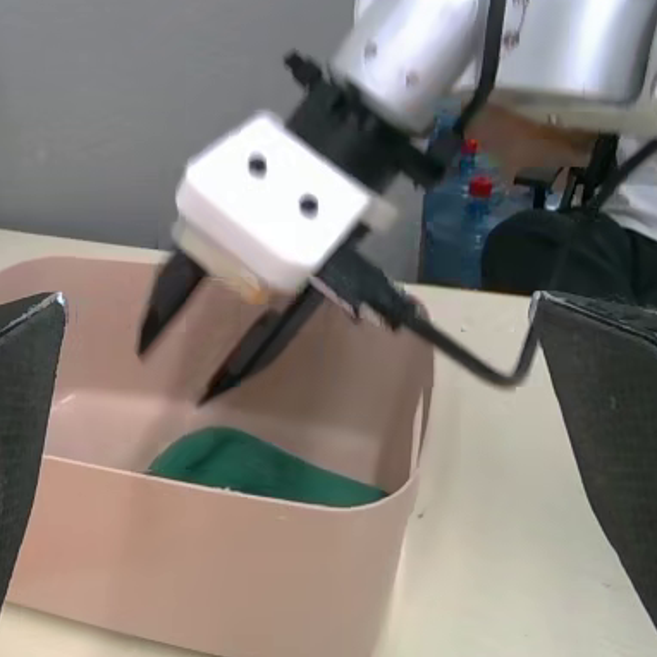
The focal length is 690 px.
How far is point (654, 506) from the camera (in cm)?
7.4
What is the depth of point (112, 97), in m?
0.635
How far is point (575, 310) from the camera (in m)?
0.090
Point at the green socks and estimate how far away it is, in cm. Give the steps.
Location: (267, 458)
Edges: (168, 447), (379, 487)
Apparent size = sqrt((379 - 168)**2 + (487 - 447)**2) = 215 px
Real size ~ 10.1 cm
Depth = focal length * real size / apparent size = 690 * 10.1 / 215 = 32.4 cm
